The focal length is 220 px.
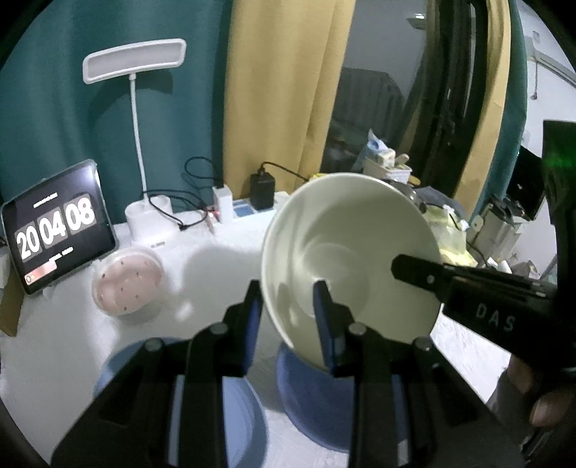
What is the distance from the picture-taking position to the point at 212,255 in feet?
1.195

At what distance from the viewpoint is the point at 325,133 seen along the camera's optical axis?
43.9 cm

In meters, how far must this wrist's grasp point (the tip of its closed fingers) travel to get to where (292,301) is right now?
0.024

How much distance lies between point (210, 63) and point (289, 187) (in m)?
0.328

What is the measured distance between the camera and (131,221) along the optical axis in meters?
0.320

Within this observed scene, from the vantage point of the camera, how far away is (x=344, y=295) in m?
0.163

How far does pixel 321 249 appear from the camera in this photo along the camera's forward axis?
6.82 inches

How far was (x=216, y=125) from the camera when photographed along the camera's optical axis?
0.393 m

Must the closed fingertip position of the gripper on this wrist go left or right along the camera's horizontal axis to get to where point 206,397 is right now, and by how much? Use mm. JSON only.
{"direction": "left", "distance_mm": 22}

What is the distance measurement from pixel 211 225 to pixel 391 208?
340 mm

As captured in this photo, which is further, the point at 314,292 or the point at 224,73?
the point at 224,73

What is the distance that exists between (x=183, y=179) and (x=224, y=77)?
218 mm

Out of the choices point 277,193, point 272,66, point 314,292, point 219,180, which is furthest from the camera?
point 277,193

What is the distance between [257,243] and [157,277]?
0.619 feet

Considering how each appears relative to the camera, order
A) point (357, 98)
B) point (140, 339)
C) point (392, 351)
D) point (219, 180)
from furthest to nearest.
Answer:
1. point (357, 98)
2. point (219, 180)
3. point (140, 339)
4. point (392, 351)

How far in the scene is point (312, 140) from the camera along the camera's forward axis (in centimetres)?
43.9

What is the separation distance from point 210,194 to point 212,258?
0.164 meters

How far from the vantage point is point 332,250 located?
17.4 centimetres

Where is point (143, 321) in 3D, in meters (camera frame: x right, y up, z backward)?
(-0.199, -0.124, -0.243)

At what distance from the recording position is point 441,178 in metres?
0.931

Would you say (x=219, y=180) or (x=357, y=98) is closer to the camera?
(x=219, y=180)

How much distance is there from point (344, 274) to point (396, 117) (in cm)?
123.5

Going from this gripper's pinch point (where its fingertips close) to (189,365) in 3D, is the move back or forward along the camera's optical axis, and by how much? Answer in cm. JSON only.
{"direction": "back", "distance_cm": 7.4}

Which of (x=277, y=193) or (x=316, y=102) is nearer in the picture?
(x=316, y=102)

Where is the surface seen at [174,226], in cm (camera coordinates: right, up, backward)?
(-21.4, 1.1, -38.5)

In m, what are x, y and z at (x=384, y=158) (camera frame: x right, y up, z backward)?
(0.226, 0.170, -0.455)

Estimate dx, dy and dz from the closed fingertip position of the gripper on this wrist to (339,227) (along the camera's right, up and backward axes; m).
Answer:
(0.041, 0.038, -0.036)
